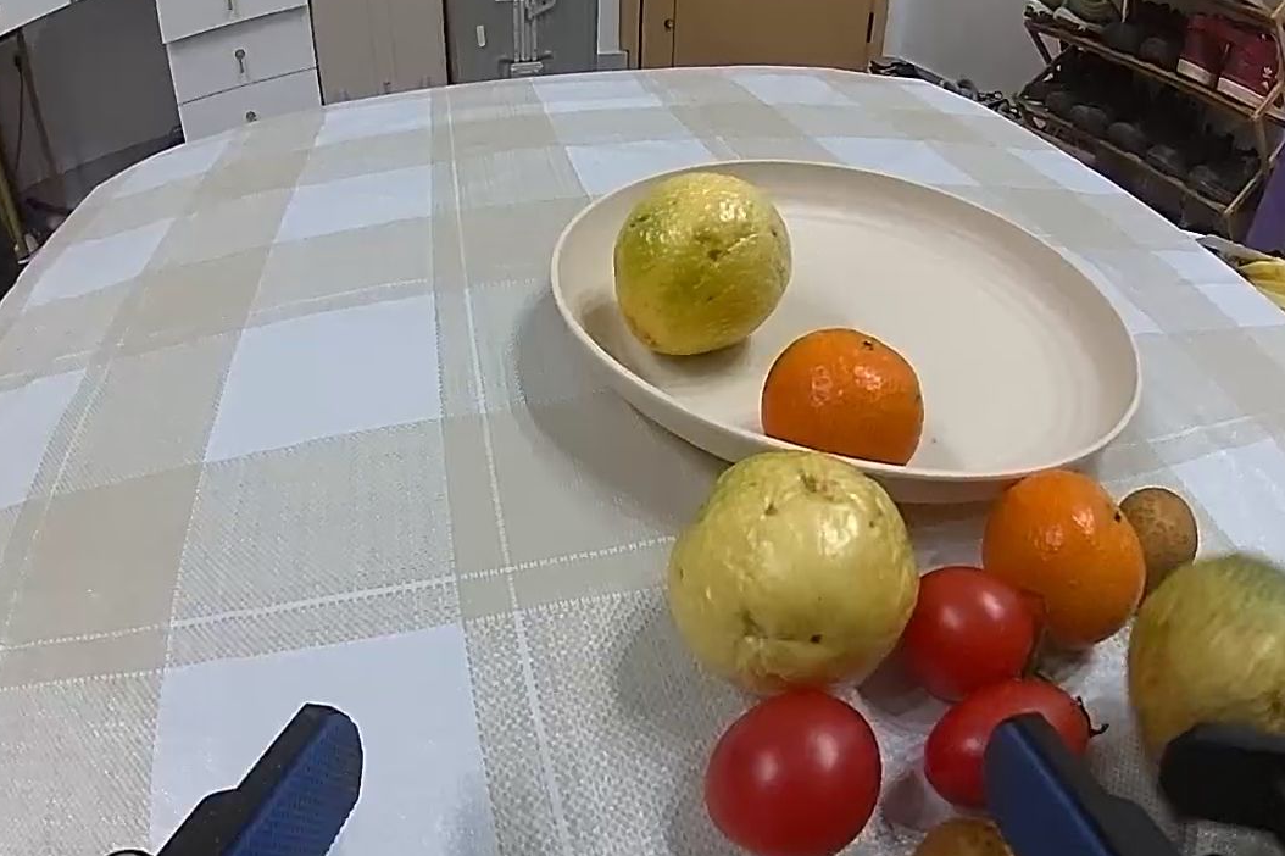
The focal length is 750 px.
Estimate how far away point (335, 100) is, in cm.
150.9
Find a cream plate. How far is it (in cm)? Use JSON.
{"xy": [1033, 303], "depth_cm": 29.4}
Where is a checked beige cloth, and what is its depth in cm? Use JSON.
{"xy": [263, 412], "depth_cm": 24.3}
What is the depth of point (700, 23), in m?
2.239
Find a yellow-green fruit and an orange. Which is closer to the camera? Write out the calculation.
Yellow-green fruit: at (702, 263), depth ≈ 22.8 cm
Orange: at (841, 395), depth ≈ 19.8 cm
Depths: 19.8 < 22.8
Answer: orange
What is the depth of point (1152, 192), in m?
1.477
